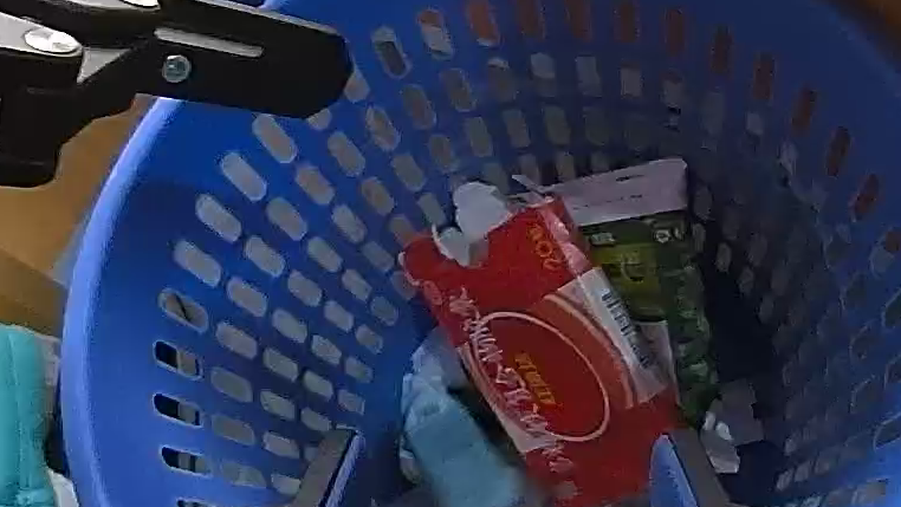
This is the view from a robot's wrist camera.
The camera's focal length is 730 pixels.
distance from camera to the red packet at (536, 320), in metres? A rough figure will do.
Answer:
approx. 0.31 m
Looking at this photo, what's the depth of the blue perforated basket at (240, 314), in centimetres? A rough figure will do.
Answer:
approx. 26 cm
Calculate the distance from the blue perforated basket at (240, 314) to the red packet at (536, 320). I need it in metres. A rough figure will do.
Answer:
approx. 0.12 m
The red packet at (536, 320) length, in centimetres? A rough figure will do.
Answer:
approx. 13 cm
